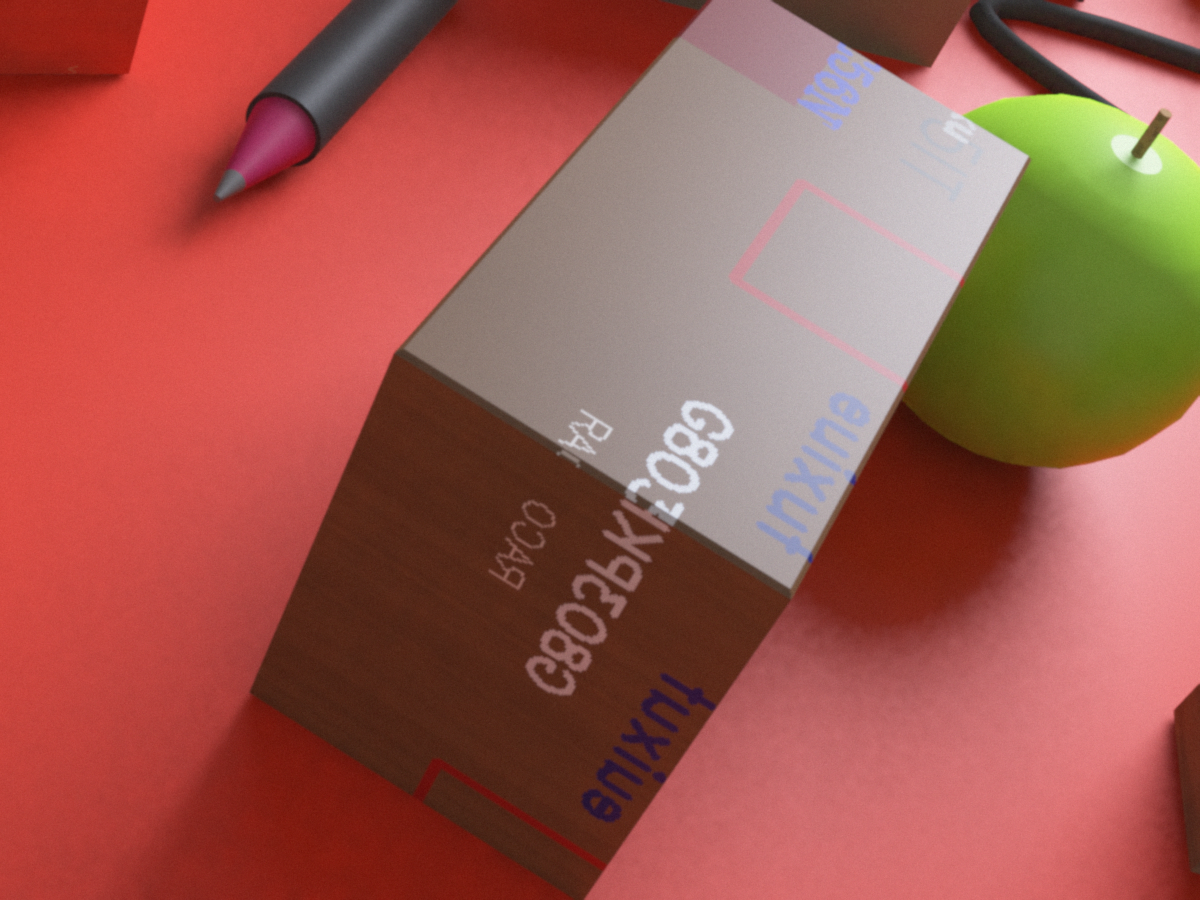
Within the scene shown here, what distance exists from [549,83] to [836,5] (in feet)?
0.270

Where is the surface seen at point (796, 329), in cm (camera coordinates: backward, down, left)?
(-30.7, -1.7, -2.8)

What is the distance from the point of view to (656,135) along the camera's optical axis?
1.070 feet

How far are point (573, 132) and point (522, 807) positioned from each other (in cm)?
17.9

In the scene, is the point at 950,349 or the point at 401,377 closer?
the point at 401,377

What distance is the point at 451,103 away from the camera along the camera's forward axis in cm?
44.3

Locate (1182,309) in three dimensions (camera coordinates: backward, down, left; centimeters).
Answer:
(-38.8, -2.5, -10.4)

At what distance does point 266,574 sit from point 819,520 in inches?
4.06

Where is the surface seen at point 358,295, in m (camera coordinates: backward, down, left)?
(-0.395, -0.028, 0.044)

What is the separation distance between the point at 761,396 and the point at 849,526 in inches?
4.39

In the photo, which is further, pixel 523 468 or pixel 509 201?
pixel 509 201

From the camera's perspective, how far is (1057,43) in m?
0.549

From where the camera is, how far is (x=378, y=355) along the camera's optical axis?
15.23 inches

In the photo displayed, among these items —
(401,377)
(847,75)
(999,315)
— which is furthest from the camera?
(999,315)

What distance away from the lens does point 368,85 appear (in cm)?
41.9

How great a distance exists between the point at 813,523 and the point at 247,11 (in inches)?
8.25

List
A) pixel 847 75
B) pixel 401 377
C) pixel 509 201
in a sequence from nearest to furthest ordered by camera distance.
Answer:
pixel 401 377 → pixel 847 75 → pixel 509 201

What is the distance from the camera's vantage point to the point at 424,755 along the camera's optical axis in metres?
0.319

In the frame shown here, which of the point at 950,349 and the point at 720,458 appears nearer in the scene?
the point at 720,458

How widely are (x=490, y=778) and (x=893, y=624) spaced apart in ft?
0.333

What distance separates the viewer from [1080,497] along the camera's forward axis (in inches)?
17.01

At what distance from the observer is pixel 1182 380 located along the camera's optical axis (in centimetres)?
39.5

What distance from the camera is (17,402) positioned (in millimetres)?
350
